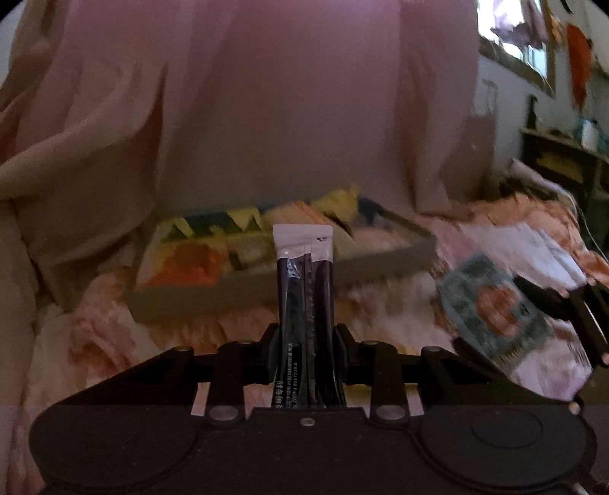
How far does the camera sit from the pink curtain at column 285, row 95?
Answer: 454 millimetres
How far away does the long dark stick pack at column 306, row 289 sit from the point where this was shot?
Answer: 155 millimetres
how much deeper in the frame is the spot at pixel column 307, row 101 than the spot at pixel column 192, row 296
Answer: 225 millimetres
Would you say the flowery bed cover at column 113, row 335 sits under 100 millimetres away from the camera? Return a boolean.
Answer: False
How far away does the flat box at column 384, row 254 sit from the point where this was shot?
Answer: 293 millimetres
